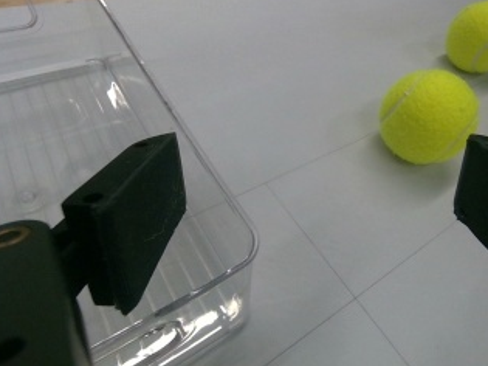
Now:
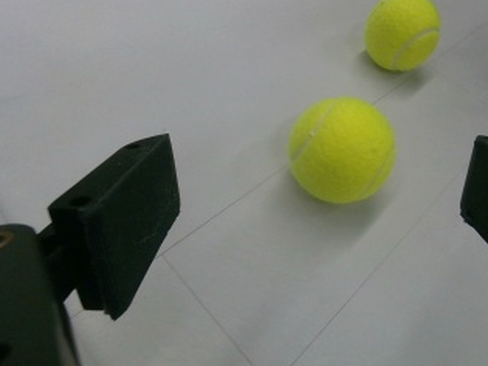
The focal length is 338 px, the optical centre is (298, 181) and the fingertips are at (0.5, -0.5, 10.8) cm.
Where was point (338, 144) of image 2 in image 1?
[430, 101]
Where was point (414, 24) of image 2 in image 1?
out of view
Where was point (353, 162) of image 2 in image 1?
[443, 117]
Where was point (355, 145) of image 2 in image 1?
[446, 102]
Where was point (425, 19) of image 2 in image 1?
out of view
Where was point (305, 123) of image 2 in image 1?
[400, 86]
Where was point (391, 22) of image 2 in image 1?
[474, 24]
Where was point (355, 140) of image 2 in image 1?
[446, 98]
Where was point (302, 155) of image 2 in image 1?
[395, 112]
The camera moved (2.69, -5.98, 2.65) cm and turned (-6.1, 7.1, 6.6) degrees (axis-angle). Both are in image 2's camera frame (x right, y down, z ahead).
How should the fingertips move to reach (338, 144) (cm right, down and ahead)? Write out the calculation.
In image 1: (430, 101)
Lens distortion: small
With the camera's turn undone = (430, 101) rotated by (6.1, -7.1, -6.6) degrees = (375, 53)
Shift in y = 53 - 144 = -91 px
Pixels from centre = 53 - 181 = -128 px
Depth = (focal length · move down - pixels from centre · move ahead) / shift = (338 · (-5.98) - (-128) · 2.65) / (-91) = (-2021.24 - (-339.2)) / (-91) = -1682.04 / (-91) = 18.5 cm
Right of the camera = (x - centre x) · depth / focal length = (338 - 298) · 18.5 / 338 = 2.2 cm
Down from the camera = (y - centre y) · depth / focal length = (144 - 181) · 18.5 / 338 = -2.0 cm
From the fingertips = (right, down, depth) - fingertips = (2.2, -2.0, 18.5) - (0.5, -0.5, 10.8) = (1.7, -1.5, 7.7) cm
Is that point where the fingertips would close? no
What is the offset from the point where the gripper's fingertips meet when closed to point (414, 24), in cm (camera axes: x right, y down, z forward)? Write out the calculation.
In image 1: out of view, so can't triangulate
Depth ≈ 27.6 cm
Right of the camera ≈ 9.5 cm
Down from the camera ≈ -13.0 cm
From the fingertips = (right, down, depth) - fingertips = (9.5, -13.0, 27.6) - (0.5, -0.5, 10.8) = (9.0, -12.5, 16.8) cm
Is that point where the fingertips would close? no
